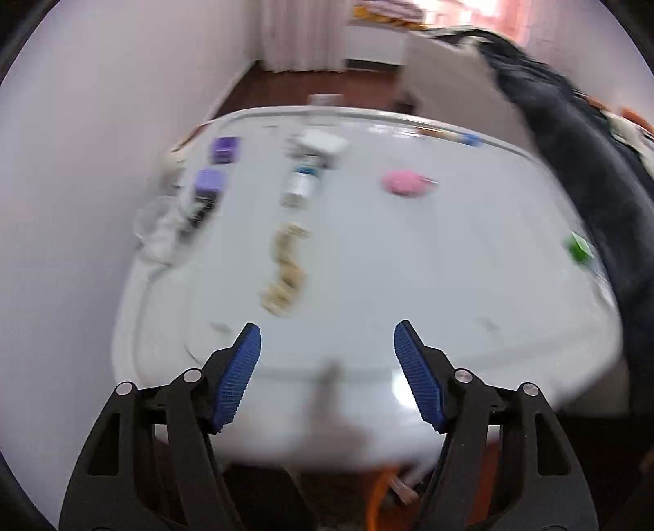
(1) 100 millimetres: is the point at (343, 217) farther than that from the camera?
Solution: yes
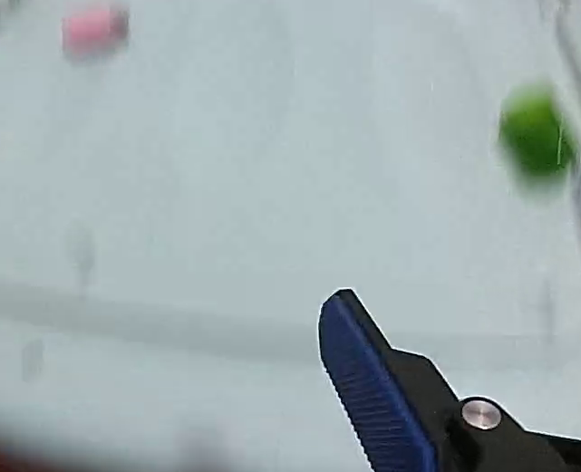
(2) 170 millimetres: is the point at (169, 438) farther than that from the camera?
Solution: yes
